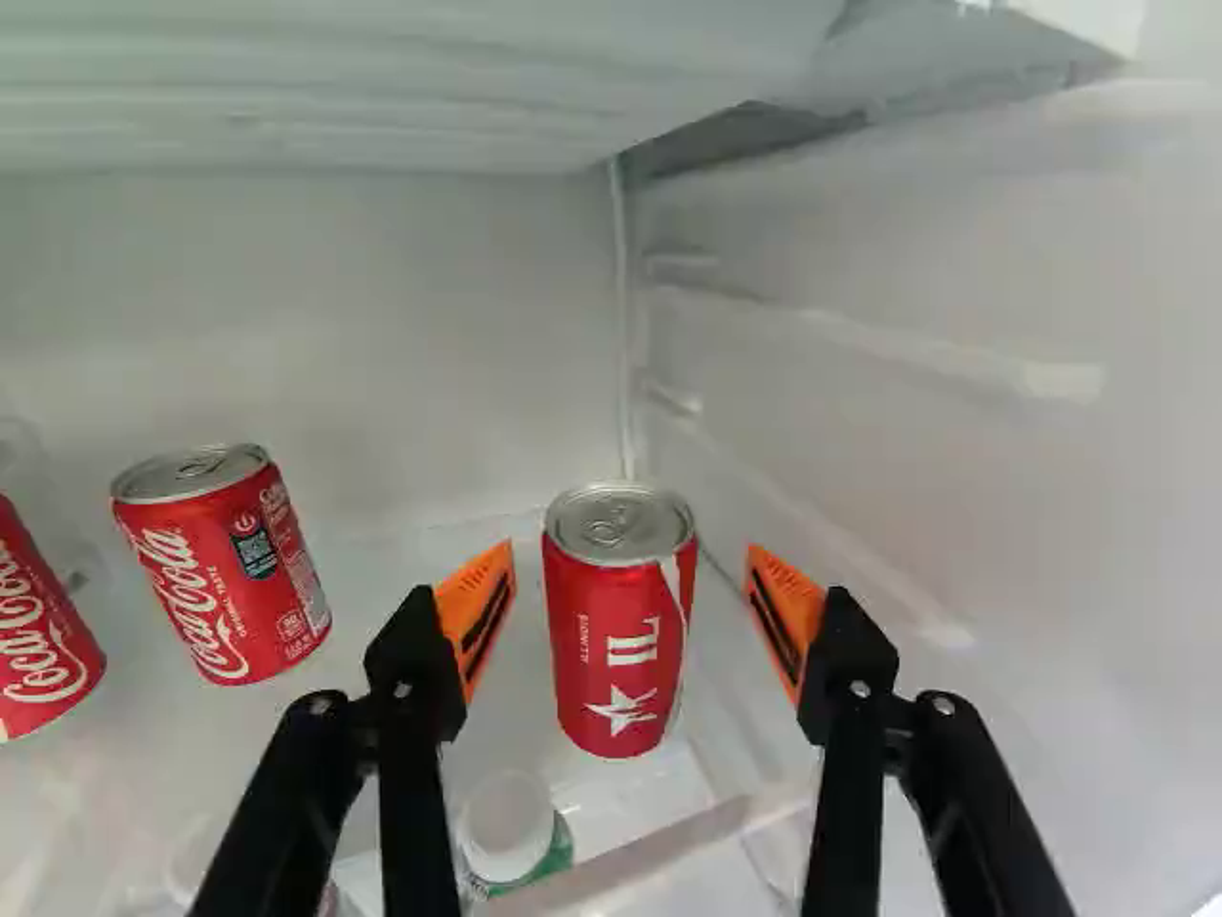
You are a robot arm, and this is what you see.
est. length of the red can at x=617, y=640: 0.111 metres
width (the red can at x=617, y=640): 0.052 metres
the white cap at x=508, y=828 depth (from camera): 0.193 metres
